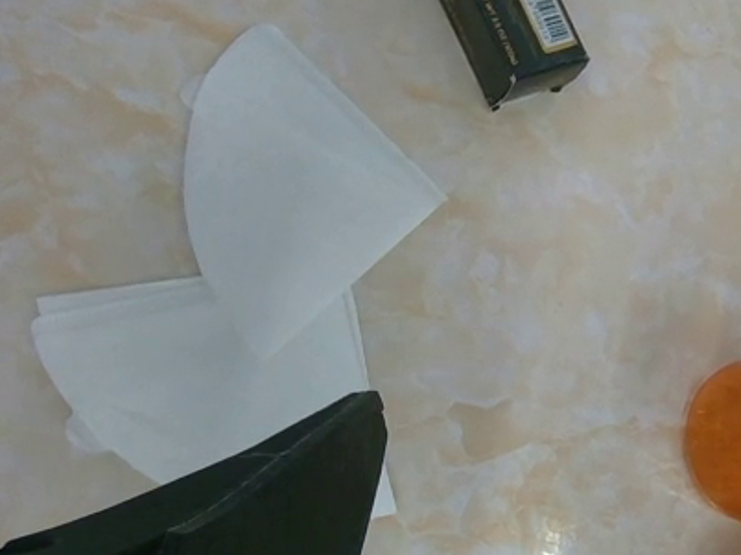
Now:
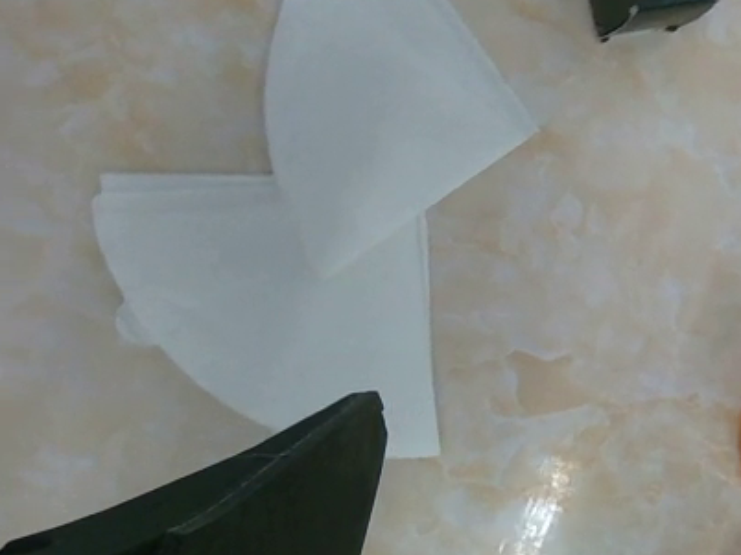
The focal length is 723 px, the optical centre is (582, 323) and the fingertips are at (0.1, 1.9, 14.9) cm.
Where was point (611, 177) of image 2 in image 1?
[520, 231]
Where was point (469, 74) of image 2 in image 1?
[374, 157]
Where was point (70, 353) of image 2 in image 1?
[26, 470]
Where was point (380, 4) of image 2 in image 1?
[282, 108]
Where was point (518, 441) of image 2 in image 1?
[471, 488]
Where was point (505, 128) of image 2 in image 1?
[416, 200]
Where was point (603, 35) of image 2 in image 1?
[493, 105]
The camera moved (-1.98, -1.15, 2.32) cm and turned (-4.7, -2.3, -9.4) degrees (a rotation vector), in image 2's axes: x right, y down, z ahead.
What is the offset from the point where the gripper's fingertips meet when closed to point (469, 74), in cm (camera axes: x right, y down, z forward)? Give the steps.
Same point in image 1: (374, 157)
Lens distortion: small
Without the rotation = (374, 157) rotated by (4.7, 2.3, 9.4) degrees = (435, 65)
Parallax in x = 435 - 469 = -34 px
Pixels from centre = 435 - 582 = -147 px
Depth = (focal length · move right - pixels from centre · move ahead) / parallax = (723 · (-1.98) - (-147) · 2.32) / (-34) = (-1431.54 - (-341.04)) / (-34) = -1090.5 / (-34) = 32.1 cm
Right of the camera = (x - centre x) · depth / focal length = (469 - 582) · 32.1 / 723 = -5.0 cm
Down from the camera = (y - centre y) · depth / focal length = (74 - 323) · 32.1 / 723 = -11.1 cm
From the fingertips = (right, down, depth) - fingertips = (-5.0, -11.1, 32.1) - (0.1, 1.9, 14.9) = (-5.1, -13.0, 17.2) cm
Between the fingers? no
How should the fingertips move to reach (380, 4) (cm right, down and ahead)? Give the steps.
Same point in image 1: (282, 108)
Lens distortion: small
Without the rotation = (282, 108) rotated by (4.7, 2.3, 9.4) degrees = (351, 1)
Parallax in x = 351 - 380 = -29 px
Pixels from centre = 351 - 582 = -231 px
Depth = (focal length · move right - pixels from centre · move ahead) / parallax = (723 · (-1.98) - (-231) · 2.32) / (-29) = (-1431.54 - (-535.92)) / (-29) = -895.62 / (-29) = 30.9 cm
Right of the camera = (x - centre x) · depth / focal length = (380 - 582) · 30.9 / 723 = -8.6 cm
Down from the camera = (y - centre y) · depth / focal length = (4 - 323) · 30.9 / 723 = -13.6 cm
From the fingertips = (right, down, depth) - fingertips = (-8.6, -13.6, 30.9) - (0.1, 1.9, 14.9) = (-8.7, -15.5, 16.0) cm
Between the fingers? no
